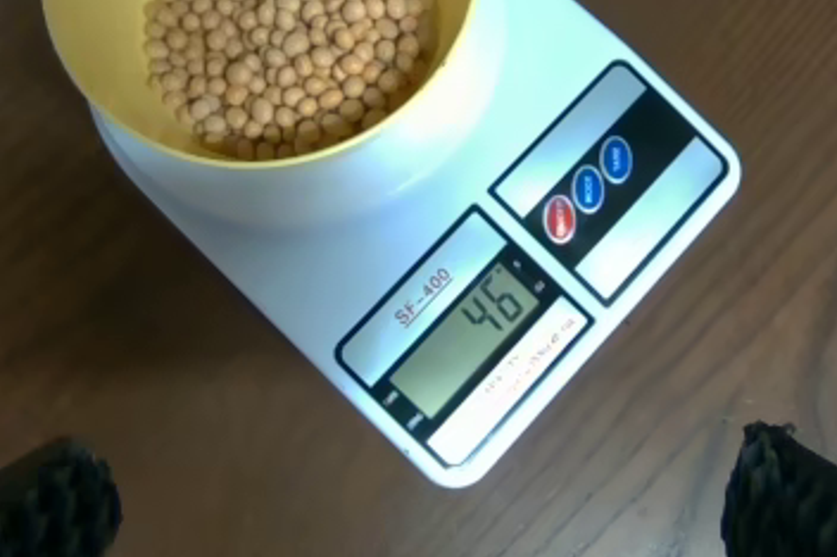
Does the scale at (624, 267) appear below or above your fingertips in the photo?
above
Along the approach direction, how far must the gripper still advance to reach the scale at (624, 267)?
0.15 m
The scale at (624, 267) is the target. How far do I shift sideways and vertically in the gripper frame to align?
right 0.07 m, down 0.06 m
